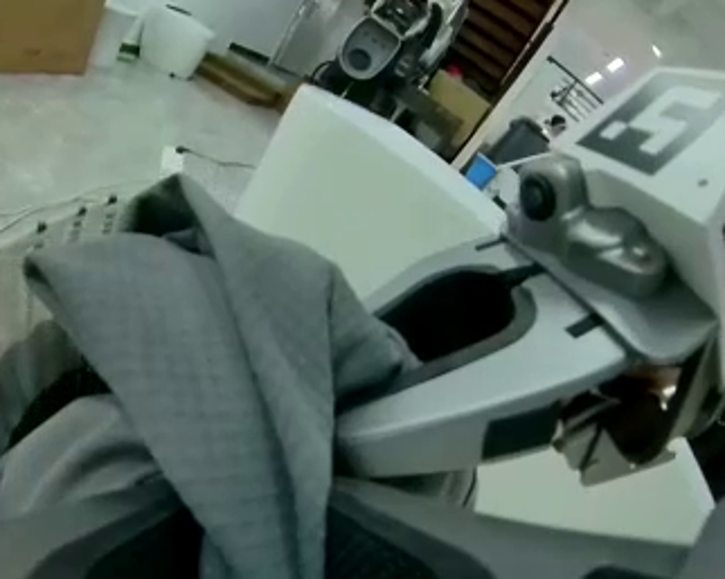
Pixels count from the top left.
1. What's the camera depth reading for point (419, 127)?
10.3 ft
2. How far are point (100, 59) and point (287, 100) from each other?
6.0 ft
3. At what distance from the camera does point (467, 176) appear?
3.2 ft
4. From the camera, how far is point (287, 100)?
10.0 ft
5. For this image, is the camera closer to point (41, 185) or not, when compared with point (248, 93)? Return a boolean.
true
